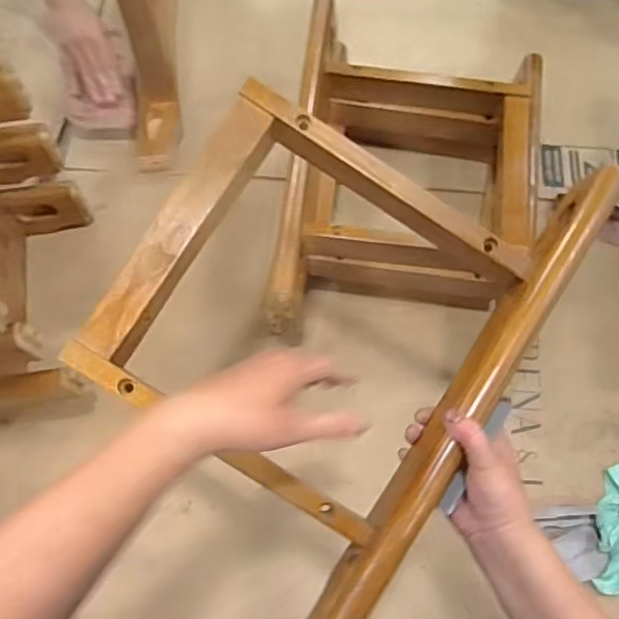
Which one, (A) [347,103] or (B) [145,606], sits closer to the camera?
(B) [145,606]

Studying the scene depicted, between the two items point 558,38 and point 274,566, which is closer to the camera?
point 274,566

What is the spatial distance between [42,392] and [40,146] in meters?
0.324

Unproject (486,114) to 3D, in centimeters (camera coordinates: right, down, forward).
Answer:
(27.3, -28.2, 93.1)

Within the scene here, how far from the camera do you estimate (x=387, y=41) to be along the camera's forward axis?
114.4 centimetres

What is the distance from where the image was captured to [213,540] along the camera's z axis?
72.7 cm

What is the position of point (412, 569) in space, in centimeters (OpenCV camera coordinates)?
(13.5, 34.3, 69.9)

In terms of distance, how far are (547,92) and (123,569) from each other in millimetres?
1066

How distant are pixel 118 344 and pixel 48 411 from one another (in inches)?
17.32

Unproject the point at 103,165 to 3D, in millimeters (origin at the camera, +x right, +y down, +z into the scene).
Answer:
(-322, -213, 1022)

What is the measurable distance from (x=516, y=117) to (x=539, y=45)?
372 millimetres

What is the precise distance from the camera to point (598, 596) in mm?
656

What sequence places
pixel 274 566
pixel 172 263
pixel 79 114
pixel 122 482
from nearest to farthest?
pixel 122 482 → pixel 172 263 → pixel 274 566 → pixel 79 114

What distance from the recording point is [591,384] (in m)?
0.808

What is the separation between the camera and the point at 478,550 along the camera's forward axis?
0.430 m

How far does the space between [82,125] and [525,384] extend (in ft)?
2.649

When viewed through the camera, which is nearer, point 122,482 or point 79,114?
point 122,482

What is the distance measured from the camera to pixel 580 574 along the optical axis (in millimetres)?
676

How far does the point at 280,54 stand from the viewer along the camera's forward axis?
116.5 centimetres

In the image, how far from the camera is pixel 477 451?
1.398 ft

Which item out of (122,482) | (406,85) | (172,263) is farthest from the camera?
(406,85)

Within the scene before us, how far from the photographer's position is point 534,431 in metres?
0.777
